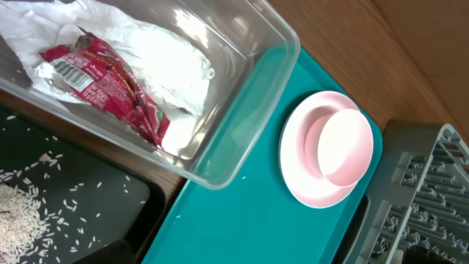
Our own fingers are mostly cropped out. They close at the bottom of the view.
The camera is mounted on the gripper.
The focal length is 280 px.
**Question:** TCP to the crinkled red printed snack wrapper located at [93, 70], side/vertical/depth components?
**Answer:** left: 6.1 in, up: 1.3 in and forward: 7.2 in

